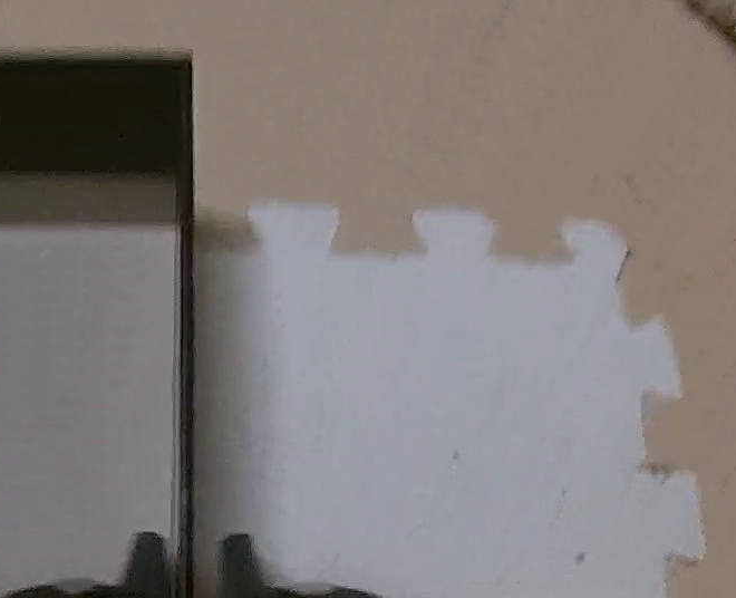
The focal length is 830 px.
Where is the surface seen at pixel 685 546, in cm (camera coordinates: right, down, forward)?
(9.3, 6.7, 21.7)

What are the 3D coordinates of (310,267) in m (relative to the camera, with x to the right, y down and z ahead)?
(-0.016, -0.009, 0.228)

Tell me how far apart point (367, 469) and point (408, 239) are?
0.069 m

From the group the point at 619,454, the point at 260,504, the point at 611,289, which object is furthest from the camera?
the point at 611,289

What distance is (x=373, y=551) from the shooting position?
0.197m

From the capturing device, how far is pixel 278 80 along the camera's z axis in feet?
0.838

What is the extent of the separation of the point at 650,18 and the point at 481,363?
0.181 metres

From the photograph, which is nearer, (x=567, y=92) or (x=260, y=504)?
(x=260, y=504)

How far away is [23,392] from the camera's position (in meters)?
0.192

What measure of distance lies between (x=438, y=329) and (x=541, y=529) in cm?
6.1

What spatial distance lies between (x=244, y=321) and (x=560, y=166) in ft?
0.388

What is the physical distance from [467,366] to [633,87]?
0.452ft

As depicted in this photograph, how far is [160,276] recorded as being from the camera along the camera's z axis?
21.4 cm

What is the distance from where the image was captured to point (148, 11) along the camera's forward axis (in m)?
0.259

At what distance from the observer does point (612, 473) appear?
22.1 cm

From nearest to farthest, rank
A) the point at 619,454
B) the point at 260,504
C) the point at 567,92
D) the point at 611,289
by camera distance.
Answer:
the point at 260,504
the point at 619,454
the point at 611,289
the point at 567,92

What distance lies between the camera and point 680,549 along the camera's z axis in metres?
0.216

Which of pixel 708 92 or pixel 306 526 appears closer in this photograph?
pixel 306 526

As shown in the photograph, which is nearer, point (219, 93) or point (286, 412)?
point (286, 412)

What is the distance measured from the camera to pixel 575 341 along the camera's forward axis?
9.32 inches

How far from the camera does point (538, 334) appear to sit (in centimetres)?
23.5

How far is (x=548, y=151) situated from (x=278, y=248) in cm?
9.9

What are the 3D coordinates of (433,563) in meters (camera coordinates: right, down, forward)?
(0.018, 0.065, 0.199)
